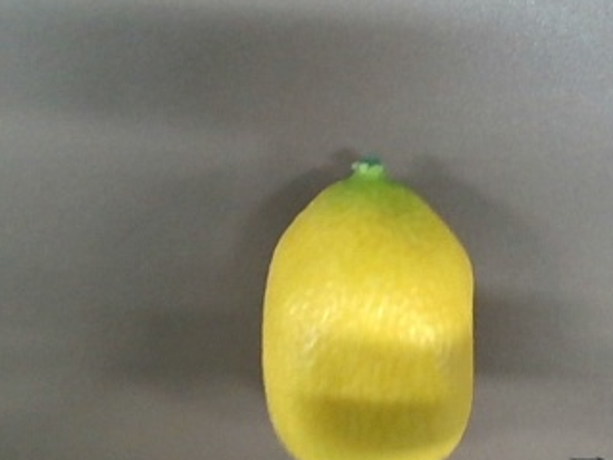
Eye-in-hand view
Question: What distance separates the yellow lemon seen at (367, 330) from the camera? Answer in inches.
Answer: Maybe 7.0 inches.

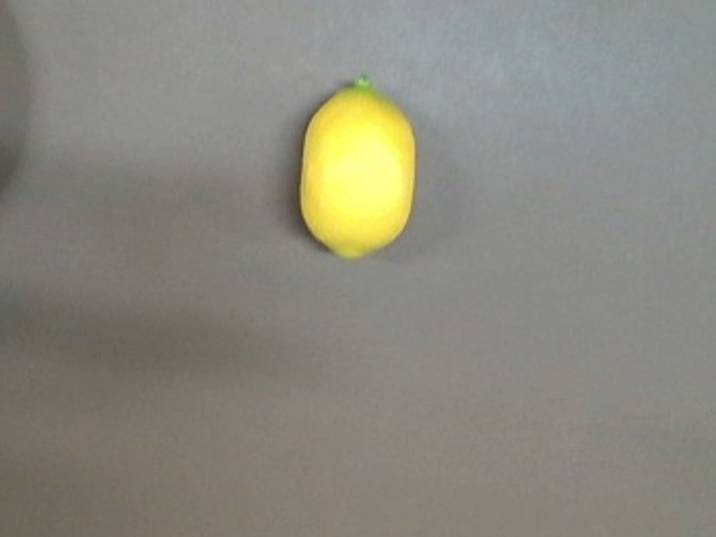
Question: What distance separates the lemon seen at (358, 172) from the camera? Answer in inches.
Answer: Maybe 15.5 inches.

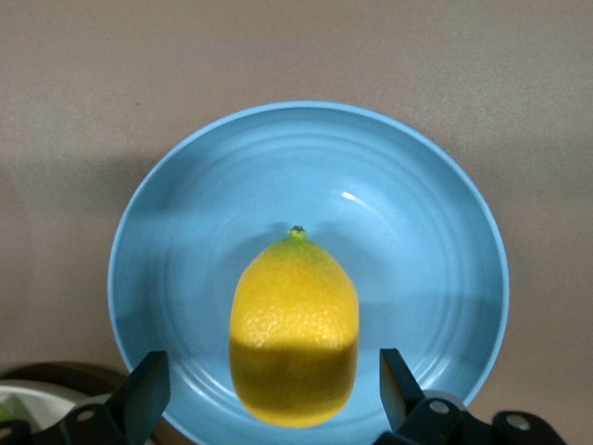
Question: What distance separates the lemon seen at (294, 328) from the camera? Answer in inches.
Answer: Maybe 5.6 inches.

